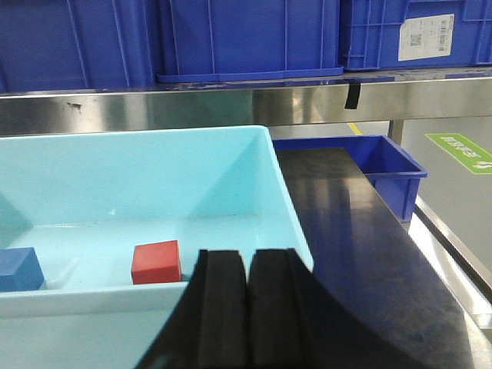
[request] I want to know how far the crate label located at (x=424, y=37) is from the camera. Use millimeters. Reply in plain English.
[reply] The crate label located at (x=424, y=37) has a depth from the camera of 705 millimeters.
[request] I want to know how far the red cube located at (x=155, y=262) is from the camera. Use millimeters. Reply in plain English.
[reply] The red cube located at (x=155, y=262) has a depth from the camera of 292 millimeters.
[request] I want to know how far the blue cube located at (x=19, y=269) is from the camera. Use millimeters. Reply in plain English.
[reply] The blue cube located at (x=19, y=269) has a depth from the camera of 290 millimeters.
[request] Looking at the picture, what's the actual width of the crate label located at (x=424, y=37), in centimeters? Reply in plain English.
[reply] The real-world width of the crate label located at (x=424, y=37) is close to 10.1 centimeters.
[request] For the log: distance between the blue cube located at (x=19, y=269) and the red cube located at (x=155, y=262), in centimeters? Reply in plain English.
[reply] The distance separating the blue cube located at (x=19, y=269) and the red cube located at (x=155, y=262) is roughly 10.2 centimeters.
